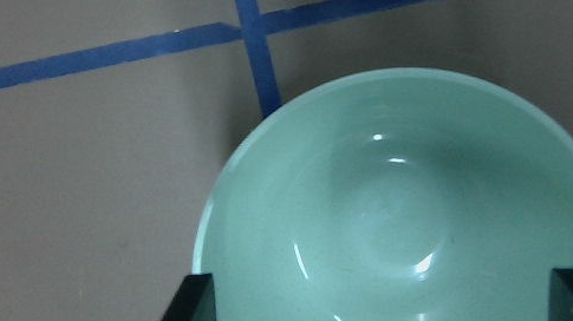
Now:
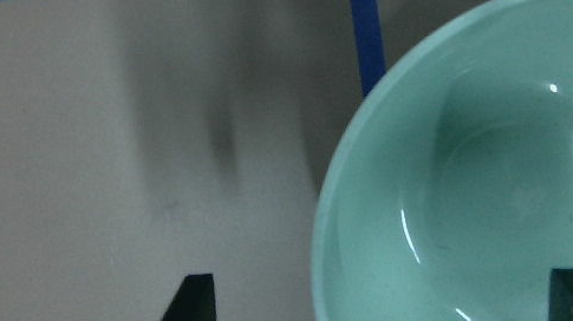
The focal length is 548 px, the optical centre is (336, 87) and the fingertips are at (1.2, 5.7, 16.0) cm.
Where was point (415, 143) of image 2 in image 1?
[311, 186]
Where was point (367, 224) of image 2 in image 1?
[271, 255]
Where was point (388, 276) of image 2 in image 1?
[294, 297]
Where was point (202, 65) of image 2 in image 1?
[138, 133]
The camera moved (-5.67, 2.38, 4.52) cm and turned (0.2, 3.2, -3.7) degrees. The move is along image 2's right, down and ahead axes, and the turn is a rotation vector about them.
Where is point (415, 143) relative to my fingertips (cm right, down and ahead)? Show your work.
Match in image 1: (311, 186)
Lens distortion: small
Corrected for the turn = (311, 186) rotated by (-0.2, -3.2, 3.7) degrees = (274, 186)
Parallax in x = 274 − 415 = -141 px
Pixels from centre = 274 − 336 = -62 px
Depth = (focal length × move right − pixels from centre × move ahead) / parallax = (548 × (-5.67) − (-62) × 4.52) / (-141) = (-3107.16 − (-280.24)) / (-141) = -2826.92 / (-141) = 20.0 cm
Right of the camera = (x − centre x) × depth / focal length = (415 − 336) × 20.0 / 548 = 2.9 cm
Down from the camera = (y − centre y) × depth / focal length = (143 − 87) × 20.0 / 548 = 2.0 cm
From the fingertips = (right, down, depth) − fingertips = (2.9, 2.0, 20.0) − (1.2, 5.7, 16.0) = (1.7, -3.7, 4.0) cm
Between the fingers? no
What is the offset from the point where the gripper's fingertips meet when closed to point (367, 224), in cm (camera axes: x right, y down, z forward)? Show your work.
Match in image 1: (271, 255)
Lens distortion: small
Corrected for the turn = (271, 255) rotated by (-0.2, -3.2, 3.7) degrees = (229, 253)
Parallax in x = 229 − 367 = -138 px
Pixels from centre = 229 − 336 = -107 px
Depth = (focal length × move right − pixels from centre × move ahead) / parallax = (548 × (-5.67) − (-107) × 4.52) / (-138) = (-3107.16 − (-483.64)) / (-138) = -2623.52 / (-138) = 19.0 cm
Right of the camera = (x − centre x) × depth / focal length = (367 − 336) × 19.0 / 548 = 1.1 cm
Down from the camera = (y − centre y) × depth / focal length = (224 − 87) × 19.0 / 548 = 4.8 cm
From the fingertips = (right, down, depth) − fingertips = (1.1, 4.8, 19.0) − (1.2, 5.7, 16.0) = (-0.1, -0.9, 3.0) cm
Between the fingers? no
